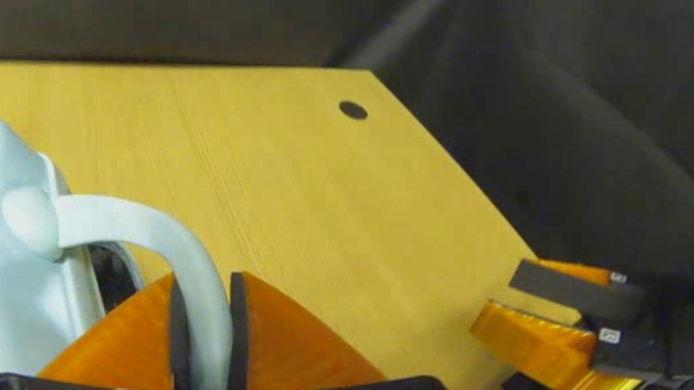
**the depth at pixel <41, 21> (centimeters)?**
42.4 cm

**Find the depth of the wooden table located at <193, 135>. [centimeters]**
53.6 cm

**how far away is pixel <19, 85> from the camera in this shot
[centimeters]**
43.7 cm

